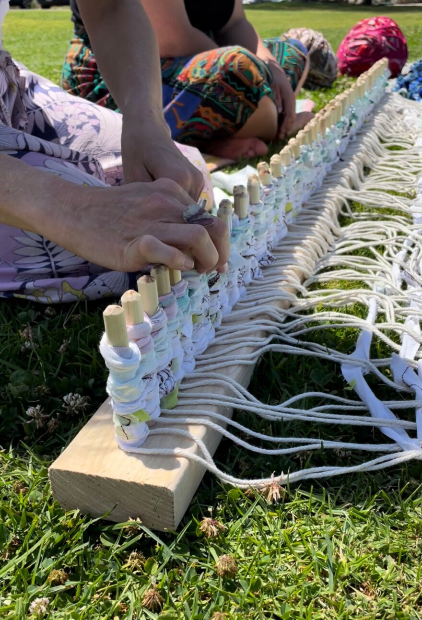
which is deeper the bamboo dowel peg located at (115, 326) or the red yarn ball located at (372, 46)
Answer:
The red yarn ball
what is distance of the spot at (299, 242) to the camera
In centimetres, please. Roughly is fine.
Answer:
107 centimetres
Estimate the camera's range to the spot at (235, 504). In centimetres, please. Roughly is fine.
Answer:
78 centimetres
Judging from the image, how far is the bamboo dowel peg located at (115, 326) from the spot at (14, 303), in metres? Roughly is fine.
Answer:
0.30 metres
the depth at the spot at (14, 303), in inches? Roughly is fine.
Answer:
40 inches
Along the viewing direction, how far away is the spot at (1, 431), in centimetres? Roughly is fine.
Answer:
85 centimetres
